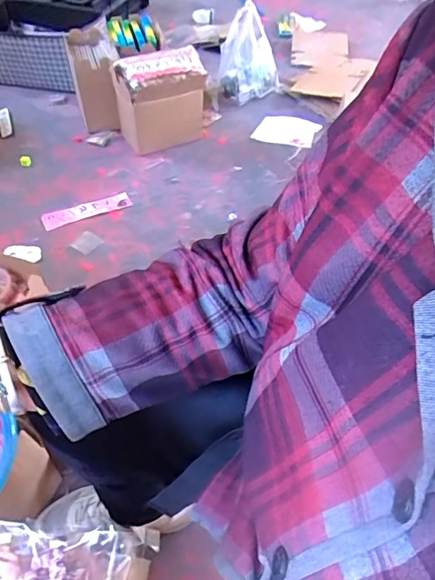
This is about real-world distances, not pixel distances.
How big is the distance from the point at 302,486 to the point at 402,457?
0.209 ft

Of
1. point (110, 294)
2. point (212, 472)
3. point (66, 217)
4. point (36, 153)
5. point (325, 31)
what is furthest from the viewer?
point (325, 31)

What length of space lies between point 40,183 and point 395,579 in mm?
1374

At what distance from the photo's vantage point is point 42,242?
1187 millimetres

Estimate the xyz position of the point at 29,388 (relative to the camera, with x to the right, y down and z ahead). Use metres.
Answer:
(-0.135, 0.071, 0.337)

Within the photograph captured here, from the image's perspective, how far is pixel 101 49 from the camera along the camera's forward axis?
1.437 metres

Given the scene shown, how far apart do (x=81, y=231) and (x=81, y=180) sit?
25.0 cm

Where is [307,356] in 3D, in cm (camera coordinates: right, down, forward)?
(5.0, 3.7, 25.8)

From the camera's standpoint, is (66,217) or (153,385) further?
(66,217)

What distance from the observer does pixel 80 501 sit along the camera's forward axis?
71.2 cm

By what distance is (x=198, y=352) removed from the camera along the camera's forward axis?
0.374 metres

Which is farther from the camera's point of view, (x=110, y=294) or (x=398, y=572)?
(x=110, y=294)

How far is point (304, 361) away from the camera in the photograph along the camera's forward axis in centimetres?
26.2

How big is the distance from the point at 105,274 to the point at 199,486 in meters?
0.824

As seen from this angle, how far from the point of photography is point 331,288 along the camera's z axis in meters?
0.264

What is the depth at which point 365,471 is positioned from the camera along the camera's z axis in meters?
0.214

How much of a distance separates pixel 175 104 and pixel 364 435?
4.486 ft

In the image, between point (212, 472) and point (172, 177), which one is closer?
point (212, 472)

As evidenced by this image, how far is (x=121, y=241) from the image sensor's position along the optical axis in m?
1.186

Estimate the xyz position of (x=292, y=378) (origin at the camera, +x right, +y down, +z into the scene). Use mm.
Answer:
(45, 53, 276)

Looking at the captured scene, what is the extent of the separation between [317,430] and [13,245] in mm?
1083

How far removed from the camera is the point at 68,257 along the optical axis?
3.769ft

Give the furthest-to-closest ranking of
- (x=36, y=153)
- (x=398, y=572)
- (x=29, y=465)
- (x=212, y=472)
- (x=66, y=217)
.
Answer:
1. (x=36, y=153)
2. (x=66, y=217)
3. (x=29, y=465)
4. (x=212, y=472)
5. (x=398, y=572)
